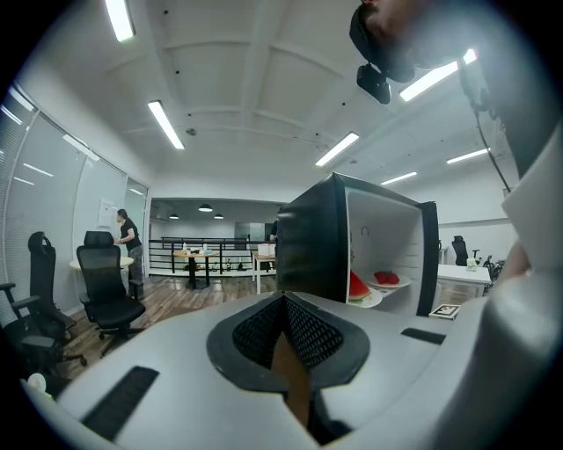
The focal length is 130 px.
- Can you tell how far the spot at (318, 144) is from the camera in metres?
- Maybe 2.51 m.
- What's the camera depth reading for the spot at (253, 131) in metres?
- About 2.13 m.
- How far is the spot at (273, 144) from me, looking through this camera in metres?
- It's about 3.43 m away.
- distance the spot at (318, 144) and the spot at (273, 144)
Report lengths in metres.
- ~1.49 m
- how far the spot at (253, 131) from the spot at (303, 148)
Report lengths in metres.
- I'd say 1.92 m.
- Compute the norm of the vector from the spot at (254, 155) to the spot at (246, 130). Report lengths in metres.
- Straight line: 1.55 m.
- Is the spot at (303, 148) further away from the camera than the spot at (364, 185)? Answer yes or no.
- Yes
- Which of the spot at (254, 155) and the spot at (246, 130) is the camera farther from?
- The spot at (254, 155) is the farther one.
